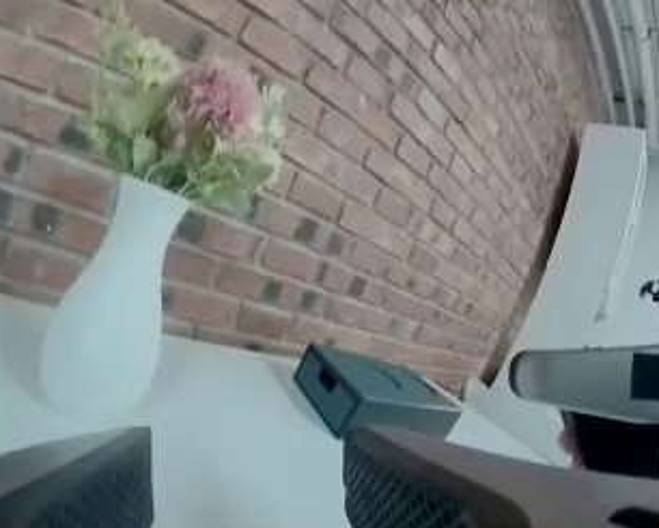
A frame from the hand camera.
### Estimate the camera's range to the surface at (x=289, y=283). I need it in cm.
59.4 cm

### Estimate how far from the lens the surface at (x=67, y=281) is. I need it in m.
0.352 m

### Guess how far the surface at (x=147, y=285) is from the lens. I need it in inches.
9.1 in

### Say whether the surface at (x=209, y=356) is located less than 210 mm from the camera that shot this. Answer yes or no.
no

